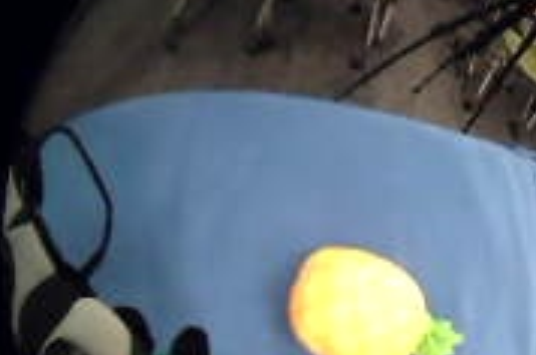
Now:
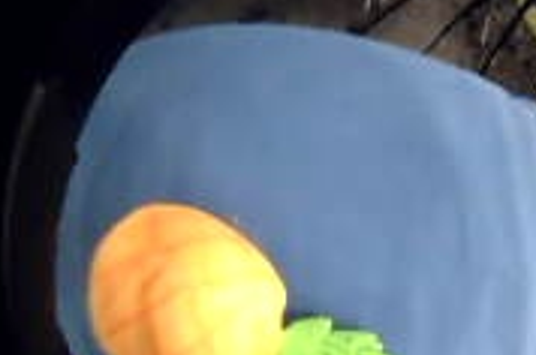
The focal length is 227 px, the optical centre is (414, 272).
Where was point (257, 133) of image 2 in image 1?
[380, 197]
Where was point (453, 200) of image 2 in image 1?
[485, 237]
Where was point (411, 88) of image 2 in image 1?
[458, 164]
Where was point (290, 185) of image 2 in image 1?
[403, 232]
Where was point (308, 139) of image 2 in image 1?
[409, 203]
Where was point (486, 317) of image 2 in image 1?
[506, 311]
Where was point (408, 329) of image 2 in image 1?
[464, 318]
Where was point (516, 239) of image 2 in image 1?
[521, 258]
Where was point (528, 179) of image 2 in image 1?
[526, 216]
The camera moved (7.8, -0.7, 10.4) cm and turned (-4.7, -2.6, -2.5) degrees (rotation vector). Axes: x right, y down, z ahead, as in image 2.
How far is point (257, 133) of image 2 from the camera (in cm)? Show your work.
Same point in image 1: (380, 197)
Lens distortion: too large to triangulate
Estimated depth ≈ 11.0 cm
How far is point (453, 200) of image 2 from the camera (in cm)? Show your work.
Same point in image 1: (485, 237)
Lens distortion: small
With the camera's turn undone = (485, 237) rotated by (4.7, 2.6, 2.5) degrees = (500, 220)
Shift in x = 500 − 453 = 47 px
Pixels from centre = 500 − 414 = 86 px
Depth = (focal length × move right − pixels from centre × move ahead) / shift = (227 × 7.8 − 86 × 10.4) / 47 = (1770.6 − 894.4) / 47 = 876.2 / 47 = 18.6 cm
